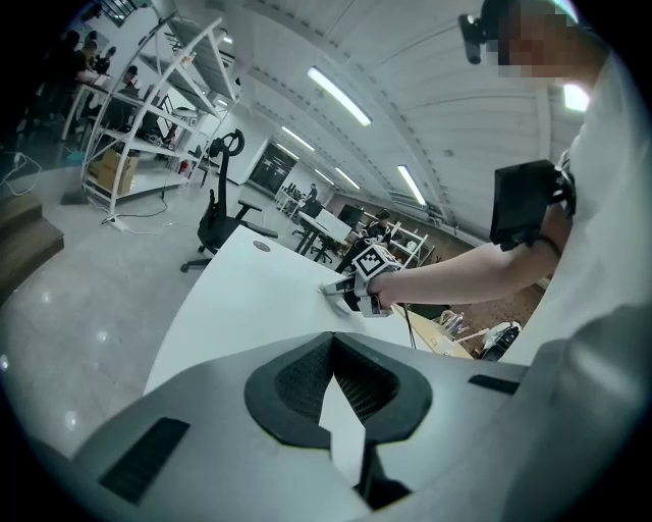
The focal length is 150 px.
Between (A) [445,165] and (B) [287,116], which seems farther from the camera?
(B) [287,116]

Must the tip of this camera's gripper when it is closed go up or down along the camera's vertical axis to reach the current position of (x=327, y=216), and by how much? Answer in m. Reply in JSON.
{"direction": "up", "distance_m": 0.720}

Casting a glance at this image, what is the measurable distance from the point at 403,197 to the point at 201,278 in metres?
4.99

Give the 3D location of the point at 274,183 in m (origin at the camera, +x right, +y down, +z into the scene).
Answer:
(-2.109, -2.882, 5.376)

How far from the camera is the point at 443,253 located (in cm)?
346.2

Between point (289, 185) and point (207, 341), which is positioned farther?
point (289, 185)

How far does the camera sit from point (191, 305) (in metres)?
0.16

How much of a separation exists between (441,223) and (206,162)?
7.65m

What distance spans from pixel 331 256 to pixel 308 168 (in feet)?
12.01

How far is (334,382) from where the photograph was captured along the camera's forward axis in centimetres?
19.6

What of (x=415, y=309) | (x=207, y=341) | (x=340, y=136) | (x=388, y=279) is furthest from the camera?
(x=340, y=136)

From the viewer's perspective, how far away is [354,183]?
5289mm

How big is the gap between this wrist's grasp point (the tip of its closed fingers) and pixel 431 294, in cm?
21.9

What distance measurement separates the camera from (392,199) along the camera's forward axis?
4447 mm

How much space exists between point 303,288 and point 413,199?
4626 mm

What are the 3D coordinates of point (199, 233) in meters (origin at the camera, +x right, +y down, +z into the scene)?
(-0.976, -0.181, 0.944)

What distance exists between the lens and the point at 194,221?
171.8 centimetres

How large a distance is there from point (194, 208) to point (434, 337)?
11.082 feet

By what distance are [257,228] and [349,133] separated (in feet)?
11.79

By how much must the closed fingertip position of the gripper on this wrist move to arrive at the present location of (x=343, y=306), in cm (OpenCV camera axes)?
(3.4, 9.0, 33.6)

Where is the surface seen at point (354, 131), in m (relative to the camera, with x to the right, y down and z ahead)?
(0.546, -2.867, 2.871)

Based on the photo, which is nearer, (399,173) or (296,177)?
(399,173)

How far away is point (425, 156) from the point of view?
221.2cm

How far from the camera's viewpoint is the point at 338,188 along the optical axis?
5.83 meters

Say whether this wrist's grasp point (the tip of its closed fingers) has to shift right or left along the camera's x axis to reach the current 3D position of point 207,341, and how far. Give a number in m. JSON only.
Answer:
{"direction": "left", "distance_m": 0.150}

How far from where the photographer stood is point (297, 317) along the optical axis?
11.16 inches

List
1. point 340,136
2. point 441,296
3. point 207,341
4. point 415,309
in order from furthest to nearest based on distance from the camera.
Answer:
point 340,136, point 415,309, point 441,296, point 207,341
